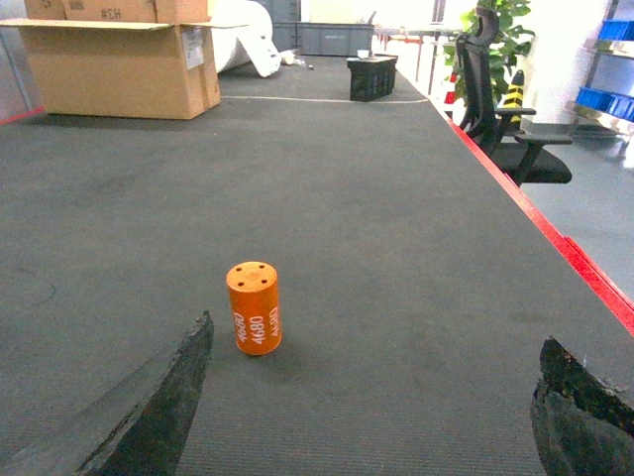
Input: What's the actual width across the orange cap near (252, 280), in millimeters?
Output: 42 mm
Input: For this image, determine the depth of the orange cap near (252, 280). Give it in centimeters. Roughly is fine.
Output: 35 cm
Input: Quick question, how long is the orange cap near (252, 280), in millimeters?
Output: 90 mm
